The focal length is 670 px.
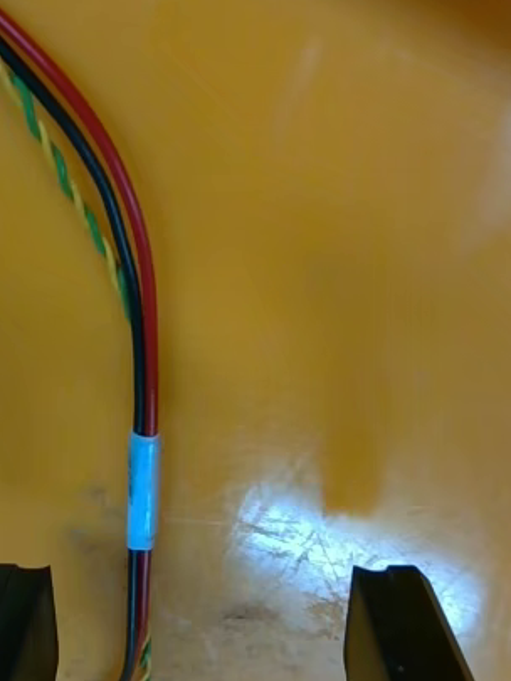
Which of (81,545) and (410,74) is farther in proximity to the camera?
(81,545)

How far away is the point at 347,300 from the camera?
0.10 meters

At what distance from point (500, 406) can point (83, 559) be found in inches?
3.00

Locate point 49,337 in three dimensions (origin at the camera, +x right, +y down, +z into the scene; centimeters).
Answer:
(-3.2, -0.1, 10.0)

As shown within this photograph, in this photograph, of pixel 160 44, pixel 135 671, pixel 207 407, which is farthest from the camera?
pixel 135 671

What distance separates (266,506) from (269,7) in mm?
79

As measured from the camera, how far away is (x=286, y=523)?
119 mm

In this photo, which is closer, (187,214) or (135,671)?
(187,214)

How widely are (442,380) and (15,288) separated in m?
0.07

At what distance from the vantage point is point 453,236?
95mm

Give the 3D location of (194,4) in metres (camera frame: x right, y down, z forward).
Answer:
(-0.008, -0.042, 0.079)

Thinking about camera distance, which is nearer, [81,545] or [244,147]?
[244,147]

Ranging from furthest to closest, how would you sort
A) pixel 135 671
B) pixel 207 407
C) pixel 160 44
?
pixel 135 671 → pixel 207 407 → pixel 160 44

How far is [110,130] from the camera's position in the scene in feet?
0.28

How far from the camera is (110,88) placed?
0.273 ft

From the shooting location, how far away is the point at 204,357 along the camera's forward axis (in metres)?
0.10

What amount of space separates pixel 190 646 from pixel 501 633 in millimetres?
58

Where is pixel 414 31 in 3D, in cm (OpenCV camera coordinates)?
(2.0, -3.9, 8.1)

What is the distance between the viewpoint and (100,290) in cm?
9.7

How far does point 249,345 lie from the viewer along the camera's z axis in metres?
0.10

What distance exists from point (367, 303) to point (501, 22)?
0.136ft

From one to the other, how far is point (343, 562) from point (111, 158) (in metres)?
0.08

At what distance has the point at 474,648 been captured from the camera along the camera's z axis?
0.442ft
